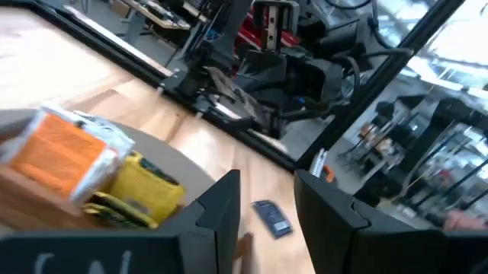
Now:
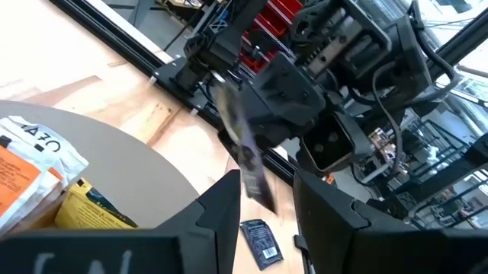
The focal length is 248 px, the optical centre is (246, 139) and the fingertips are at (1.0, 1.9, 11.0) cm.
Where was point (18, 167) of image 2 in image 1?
[91, 142]
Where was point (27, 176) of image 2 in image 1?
[97, 149]
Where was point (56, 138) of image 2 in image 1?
[109, 126]
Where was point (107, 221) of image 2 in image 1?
[154, 183]
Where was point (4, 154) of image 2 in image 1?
[80, 133]
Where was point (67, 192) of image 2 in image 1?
[123, 162]
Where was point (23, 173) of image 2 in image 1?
[94, 147]
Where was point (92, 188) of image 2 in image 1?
[142, 157]
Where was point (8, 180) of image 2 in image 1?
[85, 152]
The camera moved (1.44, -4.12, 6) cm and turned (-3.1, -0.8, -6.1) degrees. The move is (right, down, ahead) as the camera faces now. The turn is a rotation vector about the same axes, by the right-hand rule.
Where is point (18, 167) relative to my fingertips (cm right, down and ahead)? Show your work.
Same point in image 1: (91, 142)
Lens distortion: small
With the camera's turn undone = (91, 142) rotated by (3.1, 0.8, 6.1) degrees = (97, 112)
Disparity in x = 97 - 18 = 79 px
Pixels from centre = 97 - 246 = -149 px
Depth = (focal length × move right - pixels from centre × move ahead) / disparity = (248 × 1.44 - (-149) × 6) / 79 = (357.12 - (-894)) / 79 = 1251.12 / 79 = 15.8 cm
Right of the camera ≈ -14.7 cm
Down from the camera ≈ 1.9 cm
From the fingertips = (right, down, depth) - fingertips = (-14.7, 1.9, 15.8) - (1.0, 1.9, 11.0) = (-15.7, 0.0, 4.8) cm
Would closing now pinch that exact spot? no
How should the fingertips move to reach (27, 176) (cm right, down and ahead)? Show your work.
Same point in image 1: (97, 149)
Lens distortion: small
With the camera's turn undone = (97, 149) rotated by (3.1, 0.8, 6.1) degrees = (102, 120)
Disparity in x = 102 - 27 = 75 px
Pixels from centre = 102 - 246 = -144 px
Depth = (focal length × move right - pixels from centre × move ahead) / disparity = (248 × 1.44 - (-144) × 6) / 75 = (357.12 - (-864)) / 75 = 1221.12 / 75 = 16.3 cm
Right of the camera ≈ -14.6 cm
Down from the camera ≈ 2.5 cm
From the fingertips = (right, down, depth) - fingertips = (-14.6, 2.5, 16.3) - (1.0, 1.9, 11.0) = (-15.6, 0.6, 5.3) cm
Would closing now pinch that exact spot? no
